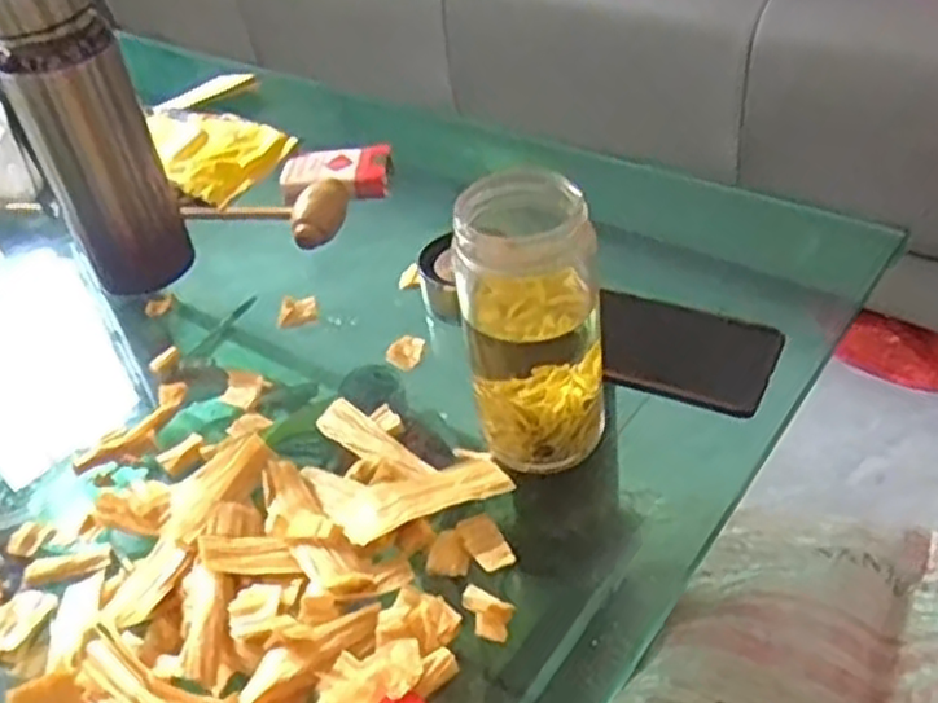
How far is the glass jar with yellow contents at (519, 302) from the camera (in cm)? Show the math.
Endpoints: (519, 168), (538, 474)
True size ≈ 15.8 cm
Size in pixels = √((538 - 519)² + (474 - 168)²) = 307 px
Focal length ≈ 920 px
Depth = focal length · true size / size in pixels = 920 · 15.8 / 307 = 47.3 cm
